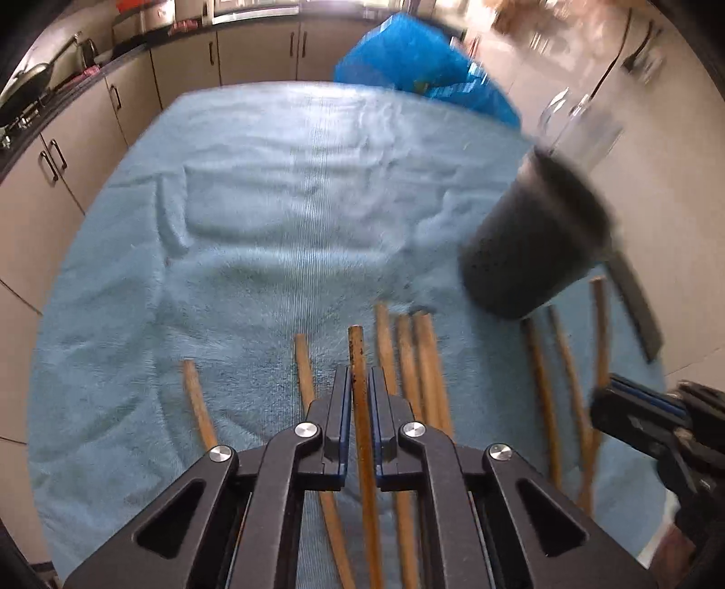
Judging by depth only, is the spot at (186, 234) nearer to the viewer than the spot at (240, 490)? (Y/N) N.
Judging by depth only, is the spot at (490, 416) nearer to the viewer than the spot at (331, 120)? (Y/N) Y.
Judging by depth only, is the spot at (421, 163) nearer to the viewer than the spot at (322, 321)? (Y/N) N.
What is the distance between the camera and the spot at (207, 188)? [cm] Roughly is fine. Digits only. 19
